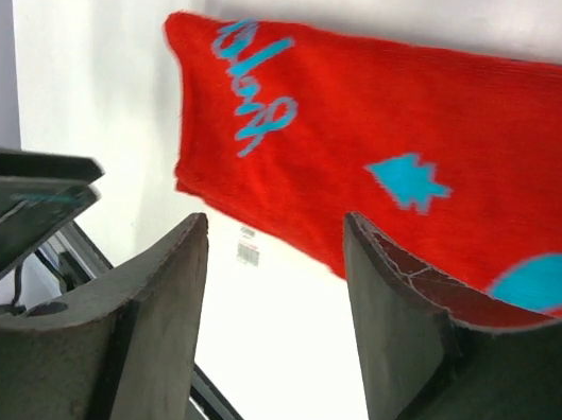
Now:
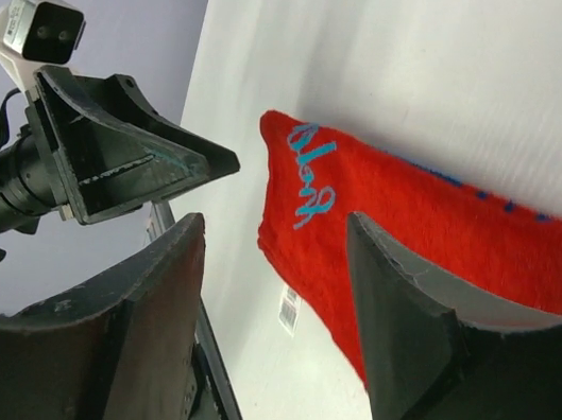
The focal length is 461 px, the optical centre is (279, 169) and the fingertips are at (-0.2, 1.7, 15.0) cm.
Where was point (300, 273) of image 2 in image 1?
[261, 207]
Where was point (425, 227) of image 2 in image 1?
[449, 114]
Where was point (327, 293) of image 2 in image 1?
[307, 222]
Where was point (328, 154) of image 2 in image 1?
[281, 54]
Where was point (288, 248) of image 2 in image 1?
[235, 181]
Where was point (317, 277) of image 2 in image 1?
[287, 207]
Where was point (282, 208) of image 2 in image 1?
[213, 135]
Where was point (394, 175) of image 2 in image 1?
[386, 64]
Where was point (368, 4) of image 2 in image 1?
out of view
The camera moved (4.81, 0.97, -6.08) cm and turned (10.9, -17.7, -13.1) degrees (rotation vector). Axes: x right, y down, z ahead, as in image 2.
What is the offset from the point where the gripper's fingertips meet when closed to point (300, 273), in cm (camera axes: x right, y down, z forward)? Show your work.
Same point in image 1: (261, 207)
Lens distortion: small
With the camera's turn undone = (261, 207) rotated by (-10.9, 17.7, 13.1) degrees = (388, 312)
Parallax in x = 388 - 300 = 88 px
Pixels from centre = 388 - 279 = 109 px
Depth = (focal length · move right - pixels from centre · move ahead) / parallax = (461 · 4.81 - 109 · (-6.08)) / 88 = (2217.41 - (-662.72)) / 88 = 2880.13 / 88 = 32.7 cm
Right of the camera = (x - centre x) · depth / focal length = (300 - 279) · 32.7 / 461 = 1.5 cm
Down from the camera = (y - centre y) · depth / focal length = (273 - 169) · 32.7 / 461 = 7.4 cm
From the fingertips = (right, down, depth) - fingertips = (1.5, 7.4, 32.7) - (-0.2, 1.7, 15.0) = (1.7, 5.7, 17.7) cm
Between the fingers? no
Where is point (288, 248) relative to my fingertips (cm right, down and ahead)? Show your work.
Same point in image 1: (235, 181)
Lens distortion: small
With the camera's turn undone = (235, 181) rotated by (-10.9, 17.7, 13.1) degrees = (367, 277)
Parallax in x = 367 - 288 = 79 px
Pixels from centre = 367 - 279 = 88 px
Depth = (focal length · move right - pixels from centre · move ahead) / parallax = (461 · 4.81 - 88 · (-6.08)) / 79 = (2217.41 - (-535.04)) / 79 = 2752.45 / 79 = 34.8 cm
Right of the camera = (x - centre x) · depth / focal length = (288 - 279) · 34.8 / 461 = 0.7 cm
Down from the camera = (y - centre y) · depth / focal length = (248 - 169) · 34.8 / 461 = 6.0 cm
From the fingertips = (right, down, depth) - fingertips = (0.7, 6.0, 34.8) - (-0.2, 1.7, 15.0) = (0.9, 4.3, 19.8) cm
Between the fingers? no
